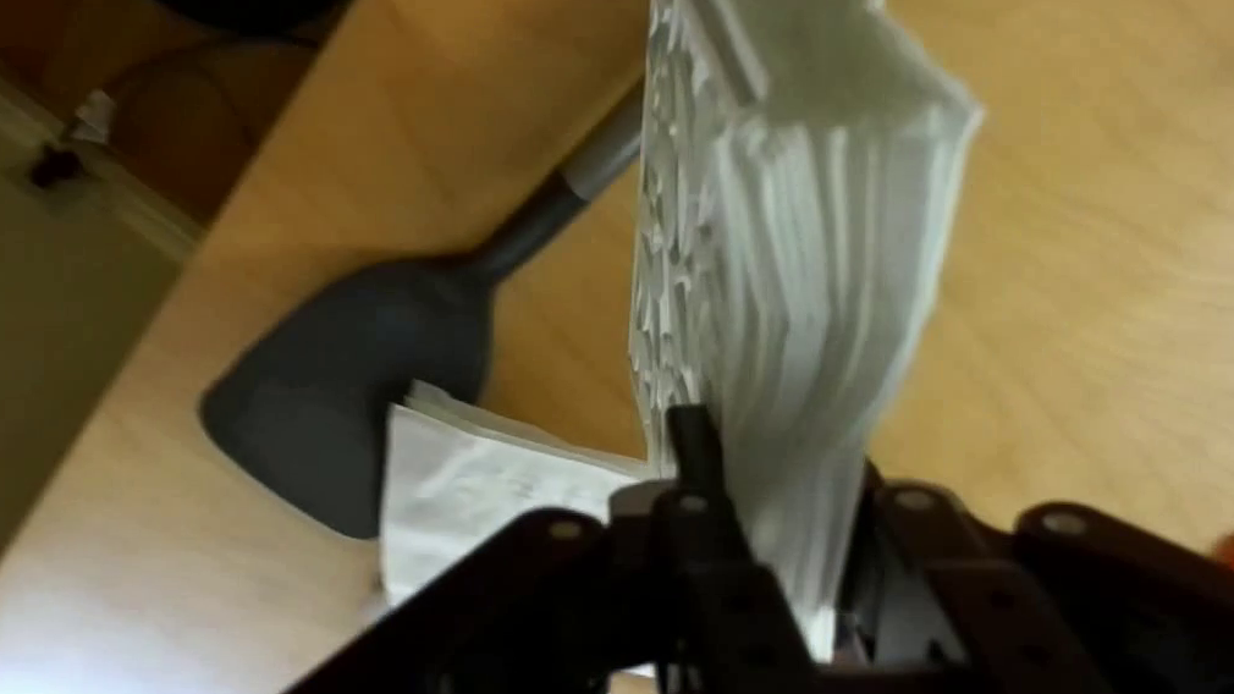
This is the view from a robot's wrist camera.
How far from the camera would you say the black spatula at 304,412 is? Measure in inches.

15in

